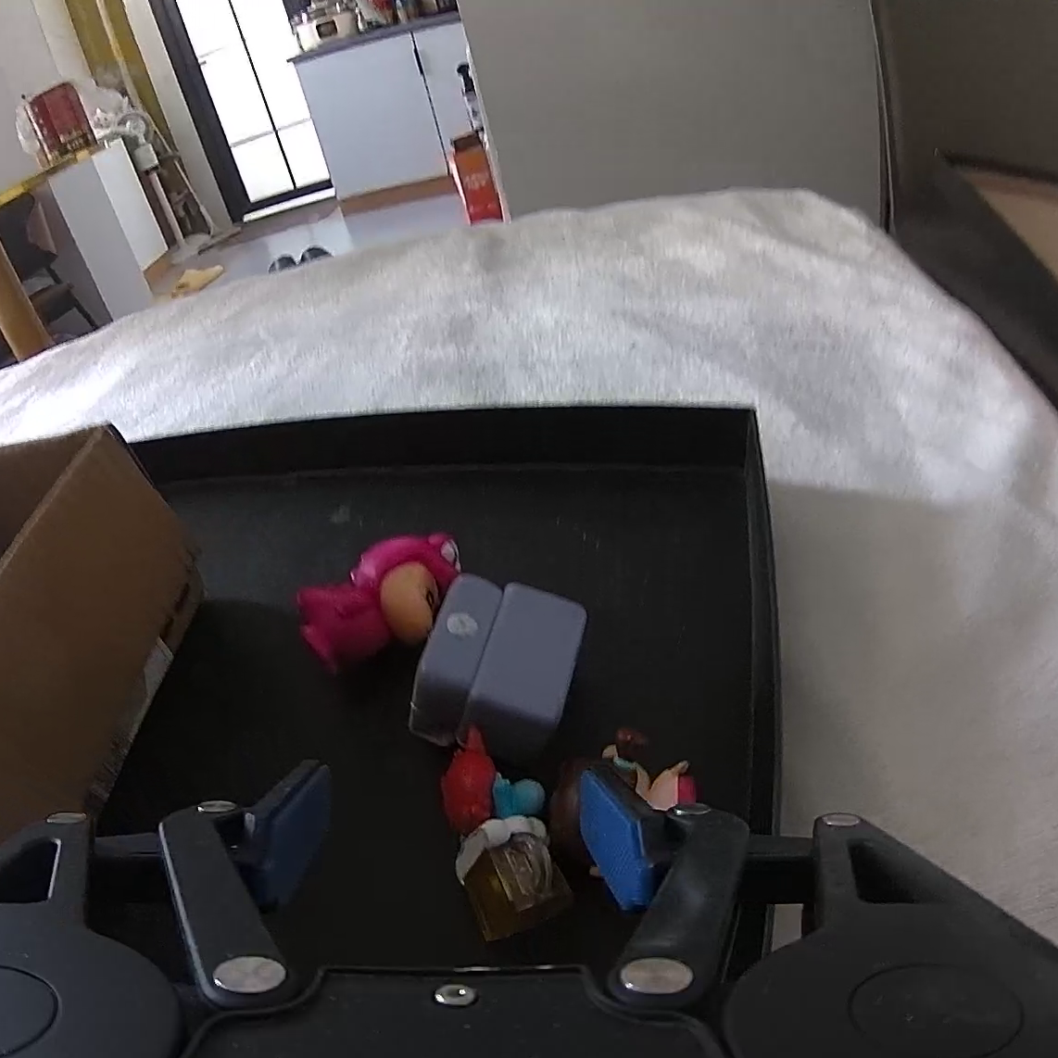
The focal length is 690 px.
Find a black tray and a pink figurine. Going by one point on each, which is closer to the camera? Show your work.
Black tray: pixel (629, 511), depth ≈ 28.0 cm
Pink figurine: pixel (392, 596), depth ≈ 24.1 cm
Depths: 24.1 < 28.0
Closer: pink figurine
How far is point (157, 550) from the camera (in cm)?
25.9
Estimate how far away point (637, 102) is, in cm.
115.3
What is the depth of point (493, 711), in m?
0.194
